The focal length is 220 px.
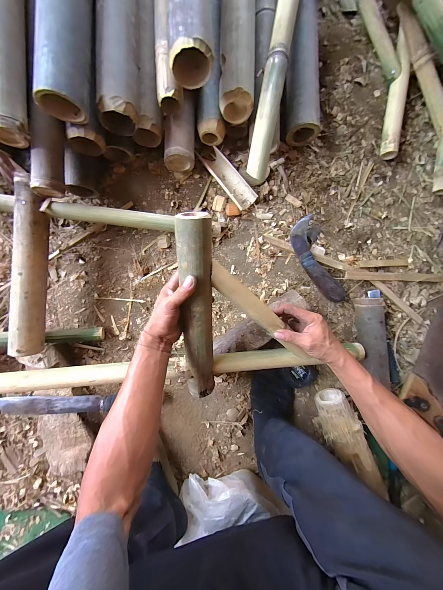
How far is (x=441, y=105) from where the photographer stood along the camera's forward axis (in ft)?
1.687

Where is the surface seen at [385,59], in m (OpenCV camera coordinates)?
(0.397, -0.569, 0.531)

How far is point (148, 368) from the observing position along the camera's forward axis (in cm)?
33.3

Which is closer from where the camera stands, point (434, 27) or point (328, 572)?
point (328, 572)

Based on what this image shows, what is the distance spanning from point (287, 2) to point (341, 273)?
0.546 meters

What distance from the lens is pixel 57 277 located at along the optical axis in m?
0.535

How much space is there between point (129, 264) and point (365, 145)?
0.671m

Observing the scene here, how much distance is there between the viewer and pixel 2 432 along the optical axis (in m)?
0.522

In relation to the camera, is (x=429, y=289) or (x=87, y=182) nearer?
(x=87, y=182)

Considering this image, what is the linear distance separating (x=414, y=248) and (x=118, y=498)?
2.554ft

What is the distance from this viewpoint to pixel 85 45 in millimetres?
361

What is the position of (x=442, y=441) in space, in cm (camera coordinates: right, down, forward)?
(31.2, 20.6, 30.9)

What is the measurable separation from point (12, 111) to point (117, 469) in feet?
1.817

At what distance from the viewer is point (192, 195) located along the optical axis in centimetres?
54.4

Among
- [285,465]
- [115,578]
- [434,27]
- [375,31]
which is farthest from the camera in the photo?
[375,31]

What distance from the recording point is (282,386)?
0.541 m

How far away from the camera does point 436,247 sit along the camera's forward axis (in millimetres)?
559

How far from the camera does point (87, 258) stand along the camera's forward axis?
534 millimetres

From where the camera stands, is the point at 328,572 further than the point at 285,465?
No

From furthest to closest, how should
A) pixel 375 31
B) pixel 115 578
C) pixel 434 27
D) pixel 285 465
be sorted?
pixel 375 31 > pixel 434 27 > pixel 285 465 > pixel 115 578

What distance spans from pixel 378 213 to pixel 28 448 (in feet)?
3.444

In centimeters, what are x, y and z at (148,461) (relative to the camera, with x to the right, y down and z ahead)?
(-10.0, 23.0, 30.4)

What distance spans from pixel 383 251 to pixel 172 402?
65.9 cm
